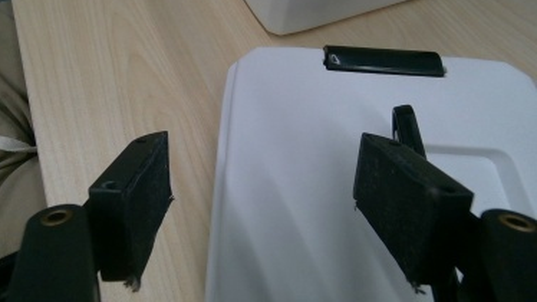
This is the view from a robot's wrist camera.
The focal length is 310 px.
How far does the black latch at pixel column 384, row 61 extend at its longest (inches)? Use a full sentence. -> The true length of the black latch at pixel column 384, row 61, not its pixel size, is 2.7 inches.
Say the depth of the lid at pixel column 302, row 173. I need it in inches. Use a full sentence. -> From the lens, the lid at pixel column 302, row 173 is about 5.8 inches away.
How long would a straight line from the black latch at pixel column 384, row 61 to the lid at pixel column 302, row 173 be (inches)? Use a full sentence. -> The distance separating the black latch at pixel column 384, row 61 and the lid at pixel column 302, row 173 is roughly 3.4 inches.
